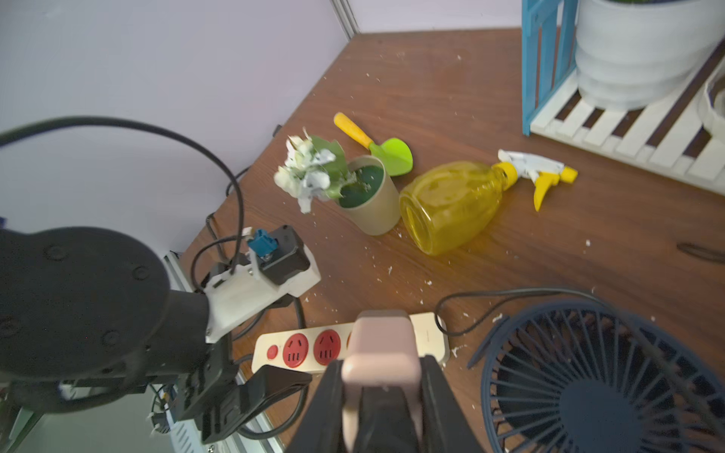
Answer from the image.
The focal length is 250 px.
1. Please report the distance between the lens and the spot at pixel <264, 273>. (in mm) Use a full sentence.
The distance between the lens and the spot at pixel <264, 273> is 200 millimeters.
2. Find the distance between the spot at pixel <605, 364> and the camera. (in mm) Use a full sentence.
From the viewpoint of this photo, the spot at pixel <605, 364> is 150 millimeters away.
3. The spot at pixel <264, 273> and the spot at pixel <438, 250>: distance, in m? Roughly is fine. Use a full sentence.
The distance from the spot at pixel <264, 273> to the spot at pixel <438, 250> is 0.18 meters.
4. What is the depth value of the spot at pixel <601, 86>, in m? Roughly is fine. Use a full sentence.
The spot at pixel <601, 86> sits 0.27 meters from the camera.
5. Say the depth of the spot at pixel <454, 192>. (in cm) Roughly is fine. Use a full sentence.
In this image, the depth of the spot at pixel <454, 192> is roughly 26 centimeters.
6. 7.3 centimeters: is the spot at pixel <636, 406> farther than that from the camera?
Yes
